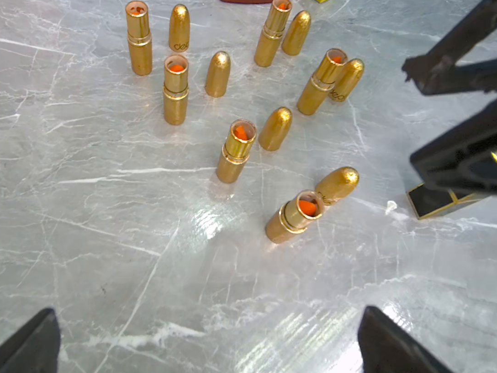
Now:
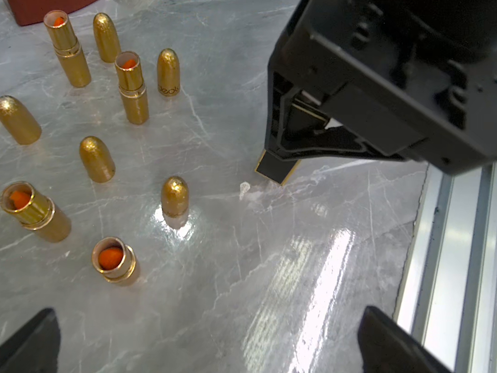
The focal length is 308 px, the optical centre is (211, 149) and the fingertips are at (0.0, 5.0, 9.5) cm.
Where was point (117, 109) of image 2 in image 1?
[289, 96]
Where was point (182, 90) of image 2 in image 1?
[348, 100]
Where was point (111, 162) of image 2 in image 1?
[284, 137]
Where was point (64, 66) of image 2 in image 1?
[260, 44]
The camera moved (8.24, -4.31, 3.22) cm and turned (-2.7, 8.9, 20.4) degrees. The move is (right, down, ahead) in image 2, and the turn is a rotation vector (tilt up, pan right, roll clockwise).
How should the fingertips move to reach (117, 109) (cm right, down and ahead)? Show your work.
Match in image 1: (289, 96)
Lens distortion: small
Corrected for the turn = (289, 96) rotated by (2.7, -8.9, -20.4) degrees = (216, 67)
Parallax in x = 216 − 117 = 99 px
Pixels from centre = 216 − 211 = 5 px
Depth = (focal length × move right − pixels from centre × move ahead) ÷ parallax = (308 × 8.24 − 5 × 3.22) ÷ 99 = (2537.92 − 16.1) ÷ 99 = 2521.82 ÷ 99 = 25.5 cm
Right of the camera ≈ -7.8 cm
Down from the camera ≈ -3.1 cm
Offset = (right, down, depth) − fingertips = (-7.8, -3.1, 25.5) − (0.0, 5.0, 9.5) = (-7.8, -8.1, 16.0) cm
Between the fingers? no
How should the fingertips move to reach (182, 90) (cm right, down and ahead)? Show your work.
Match in image 1: (348, 100)
Lens distortion: small
Corrected for the turn = (348, 100) rotated by (2.7, -8.9, -20.4) degrees = (270, 53)
Parallax in x = 270 − 182 = 88 px
Pixels from centre = 270 − 211 = 59 px
Depth = (focal length × move right − pixels from centre × move ahead) ÷ parallax = (308 × 8.24 − 59 × 3.22) ÷ 88 = (2537.92 − 189.98) ÷ 88 = 2347.94 ÷ 88 = 26.7 cm
Right of the camera ≈ -2.5 cm
Down from the camera ≈ -4.8 cm
Offset = (right, down, depth) − fingertips = (-2.5, -4.8, 26.7) − (0.0, 5.0, 9.5) = (-2.5, -9.8, 17.2) cm
Between the fingers? no
